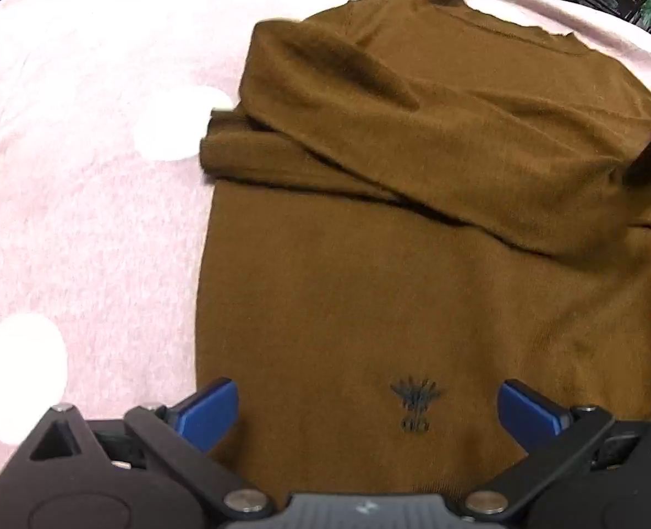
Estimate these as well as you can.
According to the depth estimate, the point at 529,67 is 305 millimetres from the camera.
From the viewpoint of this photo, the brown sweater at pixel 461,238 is 219 millimetres away.
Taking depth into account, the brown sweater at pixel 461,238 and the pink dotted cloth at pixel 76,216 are 232 millimetres apart.
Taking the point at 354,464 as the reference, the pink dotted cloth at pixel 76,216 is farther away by 57 millimetres.
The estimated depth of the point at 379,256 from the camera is 213 millimetres.
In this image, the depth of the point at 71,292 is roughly 200 millimetres.
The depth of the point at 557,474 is 60 millimetres.
